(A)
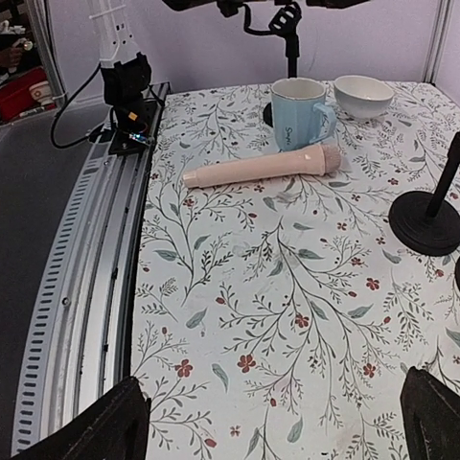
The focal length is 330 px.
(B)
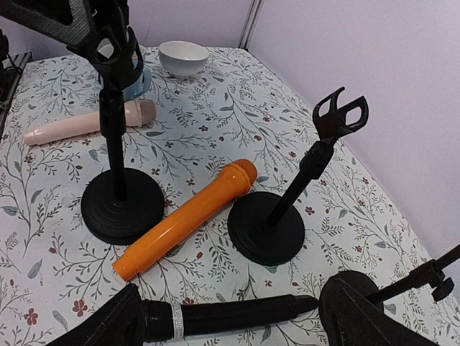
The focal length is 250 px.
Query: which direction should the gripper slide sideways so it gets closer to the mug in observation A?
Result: right
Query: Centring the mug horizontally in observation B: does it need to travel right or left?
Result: right
